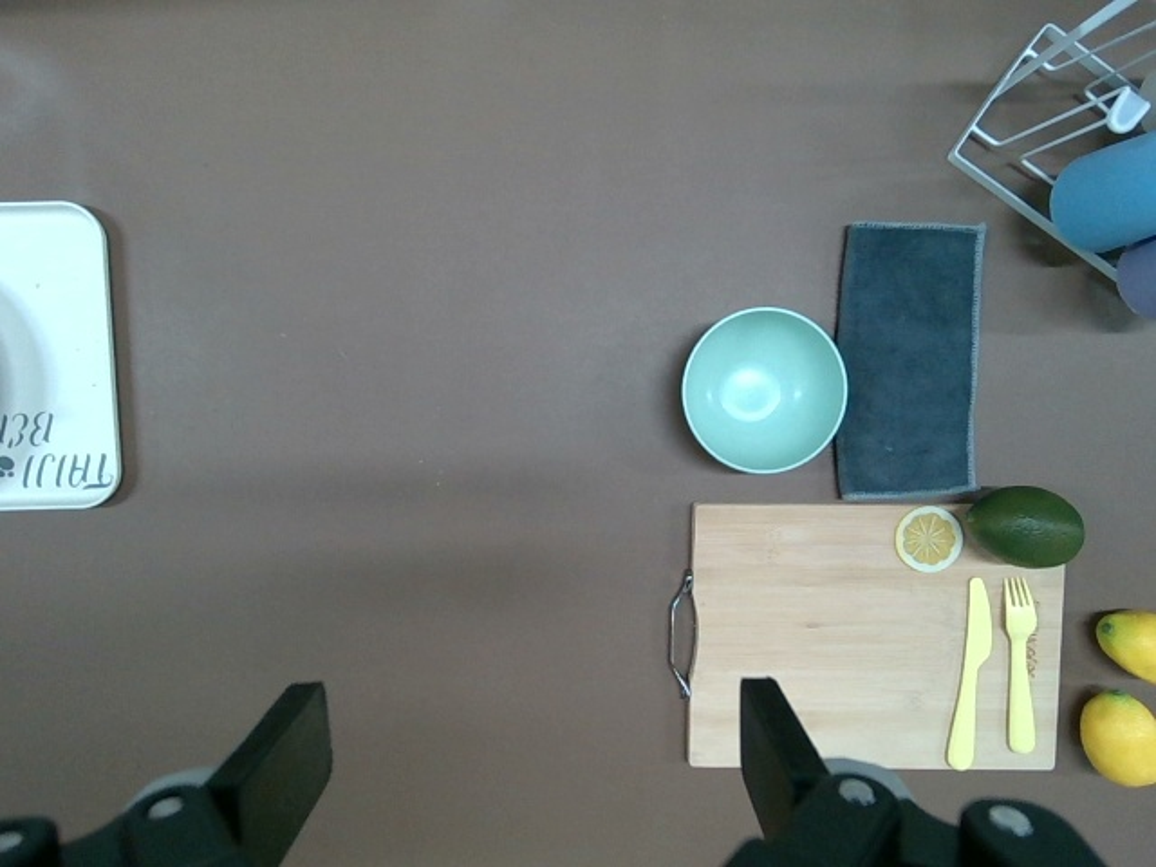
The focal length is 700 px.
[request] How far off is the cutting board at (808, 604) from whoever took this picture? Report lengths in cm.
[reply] 61.0
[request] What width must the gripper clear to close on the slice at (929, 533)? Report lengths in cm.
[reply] 5.7
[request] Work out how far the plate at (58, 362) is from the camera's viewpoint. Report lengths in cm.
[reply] 60.6
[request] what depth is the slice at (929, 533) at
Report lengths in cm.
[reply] 60.4
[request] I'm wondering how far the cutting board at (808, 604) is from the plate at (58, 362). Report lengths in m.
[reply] 0.690
